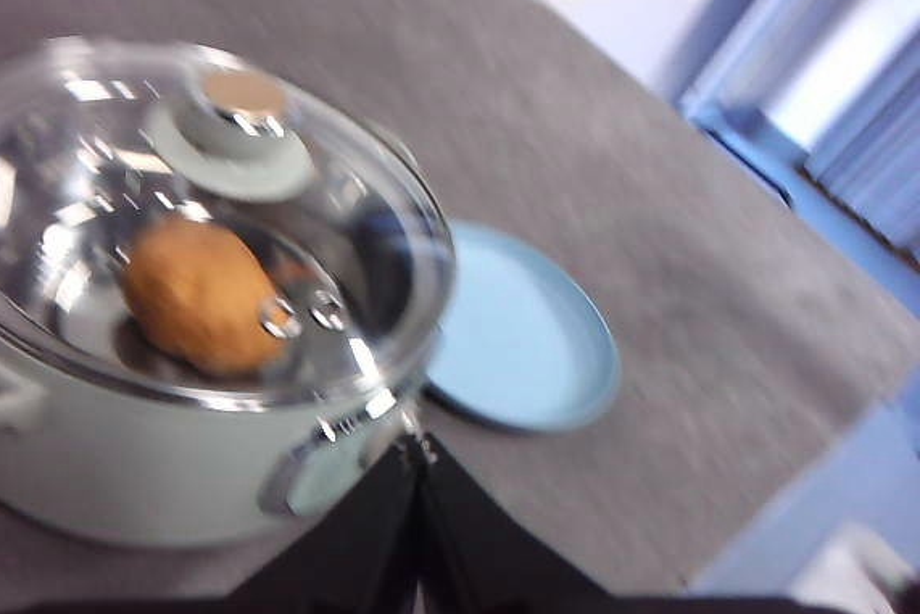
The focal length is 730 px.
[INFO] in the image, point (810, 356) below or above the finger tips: above
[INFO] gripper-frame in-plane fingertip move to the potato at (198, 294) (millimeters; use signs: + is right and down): (-102, 42)
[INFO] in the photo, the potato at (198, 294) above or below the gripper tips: above
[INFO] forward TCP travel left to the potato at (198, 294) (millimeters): 210
